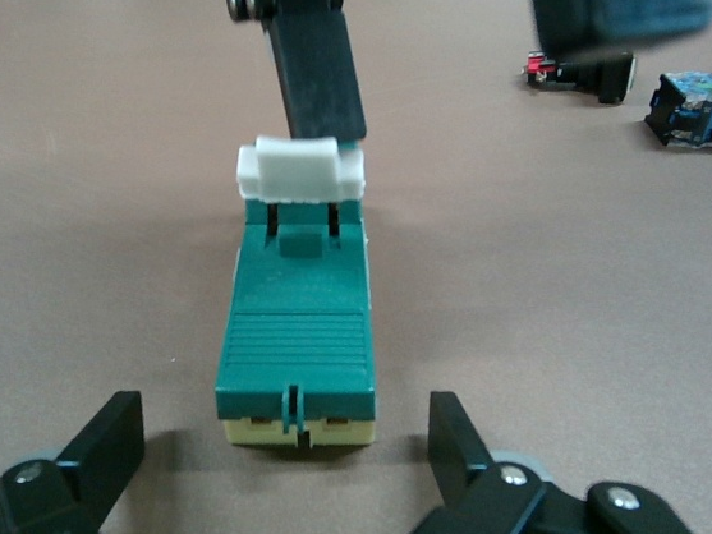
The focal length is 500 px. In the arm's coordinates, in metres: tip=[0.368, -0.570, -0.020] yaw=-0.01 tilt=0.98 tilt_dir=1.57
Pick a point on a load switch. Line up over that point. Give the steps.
Load switch: at (297, 337)
Where the gripper would land: (284, 422)
Gap right in the picture ≈ 0.006 m
Gap up in the picture ≈ 0.006 m
Picture right, in the arm's axes = (cos(yaw), sin(yaw)) = (cos(-0.01), sin(-0.01)) = (1.000, -0.010)
Picture up, in the arm's axes = (-sin(yaw), cos(yaw)) = (0.010, 1.000)
Move = gap right × picture right + gap up × picture up = 0.006 × (1.000, -0.010) + 0.006 × (0.010, 1.000) = (0.006, 0.006) m
Goal = tip + move = (0.368, -0.570) + (0.006, 0.006) = (0.374, -0.564) m
Length of the move = √(0.006² + 0.006²) = 0.008 m
Already lined up (within 0.02 m)? 0.008 < 0.02, so yes
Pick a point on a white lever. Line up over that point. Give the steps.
White lever: at (297, 170)
Where the gripper would land: (284, 422)
Gap right in the picture ≈ 0.007 m
Gap up in the picture ≈ 0.047 m
Picture right, in the arm's axes = (cos(yaw), sin(yaw)) = (cos(-0.01), sin(-0.01)) = (1.000, -0.010)
Picture up, in the arm's axes = (-sin(yaw), cos(yaw)) = (0.010, 1.000)
Move = gap right × picture right + gap up × picture up = 0.007 × (1.000, -0.010) + 0.047 × (0.010, 1.000) = (0.007, 0.047) m
Goal = tip + move = (0.368, -0.570) + (0.007, 0.047) = (0.375, -0.523) m
Length of the move = √(0.007² + 0.047²) = 0.048 m
Already lined up (within 0.02 m)? 0.048 ≥ 0.02, so no
